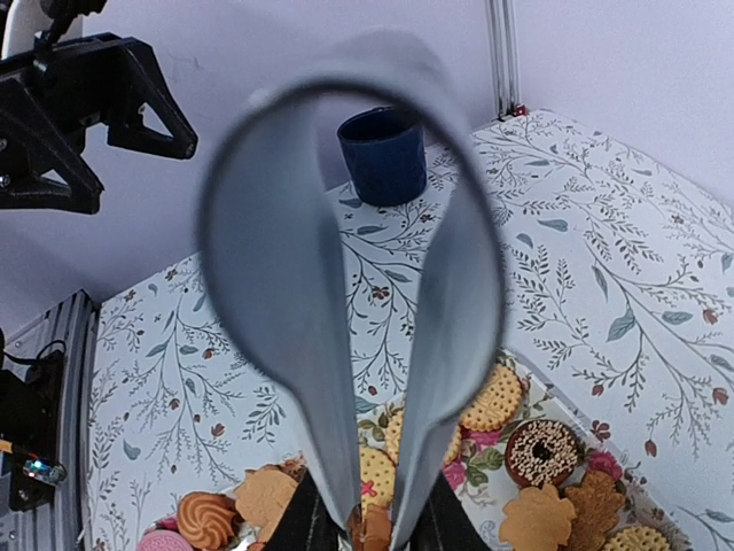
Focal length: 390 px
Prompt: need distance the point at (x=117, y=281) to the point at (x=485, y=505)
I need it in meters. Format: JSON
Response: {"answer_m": 0.527}

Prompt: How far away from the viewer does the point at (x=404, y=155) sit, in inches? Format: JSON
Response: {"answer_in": 15.0}

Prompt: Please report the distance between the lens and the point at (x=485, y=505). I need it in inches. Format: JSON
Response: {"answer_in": 7.7}

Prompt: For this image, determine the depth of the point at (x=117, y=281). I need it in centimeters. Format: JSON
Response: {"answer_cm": 47.9}

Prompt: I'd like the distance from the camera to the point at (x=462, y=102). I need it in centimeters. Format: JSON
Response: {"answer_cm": 56.4}

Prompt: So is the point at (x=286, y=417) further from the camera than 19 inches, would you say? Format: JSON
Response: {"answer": false}

